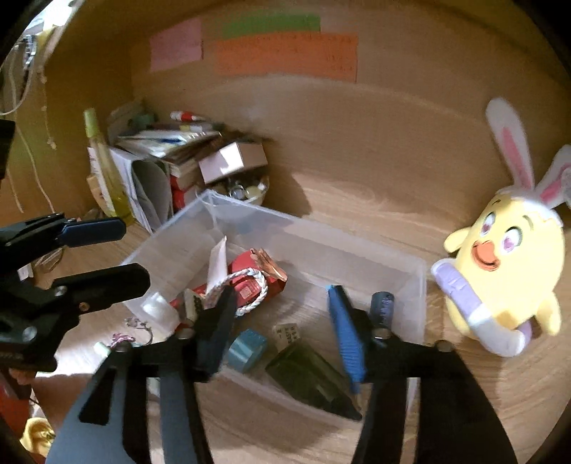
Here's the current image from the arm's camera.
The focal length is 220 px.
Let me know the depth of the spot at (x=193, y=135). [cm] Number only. 25.1
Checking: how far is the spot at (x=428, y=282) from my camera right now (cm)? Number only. 25.2
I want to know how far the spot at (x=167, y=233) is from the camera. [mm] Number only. 210
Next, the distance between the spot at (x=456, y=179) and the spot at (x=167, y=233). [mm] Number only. 356
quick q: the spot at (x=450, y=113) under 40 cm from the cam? Yes.
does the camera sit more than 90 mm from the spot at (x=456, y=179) Yes.
